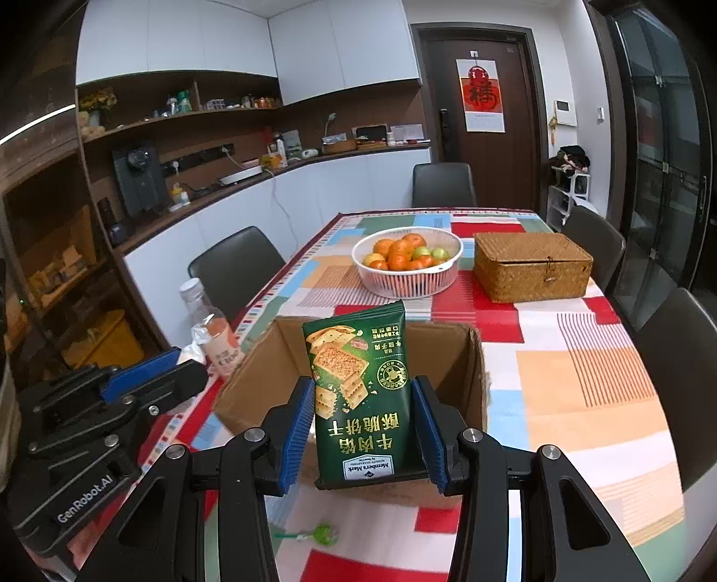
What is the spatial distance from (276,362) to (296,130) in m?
2.35

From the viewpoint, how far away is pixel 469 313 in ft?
1.66

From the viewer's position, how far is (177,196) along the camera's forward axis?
1152 millimetres

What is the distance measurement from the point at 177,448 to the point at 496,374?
0.41 meters

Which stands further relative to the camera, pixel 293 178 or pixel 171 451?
pixel 293 178

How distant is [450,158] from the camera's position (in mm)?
2012

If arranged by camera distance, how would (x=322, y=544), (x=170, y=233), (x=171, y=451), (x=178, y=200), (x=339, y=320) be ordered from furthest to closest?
(x=178, y=200)
(x=170, y=233)
(x=322, y=544)
(x=339, y=320)
(x=171, y=451)

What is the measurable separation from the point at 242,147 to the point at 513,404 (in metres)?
2.24

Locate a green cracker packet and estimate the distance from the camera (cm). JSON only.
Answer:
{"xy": [361, 393], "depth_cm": 11.7}

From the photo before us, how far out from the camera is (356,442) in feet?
0.35

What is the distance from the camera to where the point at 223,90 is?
50.58 inches

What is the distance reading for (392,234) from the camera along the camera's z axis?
74.0cm

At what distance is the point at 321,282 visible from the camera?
702 mm

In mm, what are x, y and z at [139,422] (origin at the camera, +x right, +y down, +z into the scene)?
(-90, 46, 77)

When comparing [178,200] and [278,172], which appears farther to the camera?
[278,172]

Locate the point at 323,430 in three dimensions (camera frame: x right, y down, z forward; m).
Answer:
(-0.017, 0.054, 0.112)

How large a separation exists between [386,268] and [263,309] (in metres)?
0.30

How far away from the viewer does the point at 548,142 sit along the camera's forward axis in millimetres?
1518
